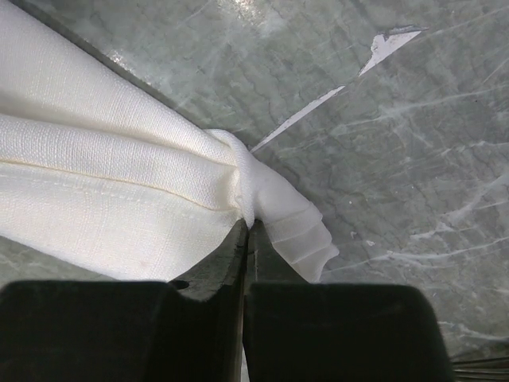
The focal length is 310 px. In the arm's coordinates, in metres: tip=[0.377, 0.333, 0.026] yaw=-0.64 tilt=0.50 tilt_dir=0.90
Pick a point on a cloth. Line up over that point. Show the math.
Cloth: pixel (115, 187)
Spot straight below the gripper: (249, 216)
Offset right in the picture: about -0.061 m
Offset up in the picture: about 0.021 m
Picture right, in the arm's axes = (cos(yaw), sin(yaw)) = (cos(-0.64), sin(-0.64)) = (0.802, -0.597)
Picture up, in the arm's axes = (-sin(yaw), cos(yaw)) = (0.597, 0.802)
Move = offset right * picture right + offset up * picture up = -0.061 * (0.802, -0.597) + 0.021 * (0.597, 0.802) = (-0.036, 0.053) m
New position = tip + move = (0.377, 0.333) + (-0.036, 0.053) = (0.341, 0.386) m
Length of the move = sqrt((-0.036)^2 + 0.053^2) = 0.064 m
Lined up to begin with (within 0.02 m)? 0.064 >= 0.02, so no
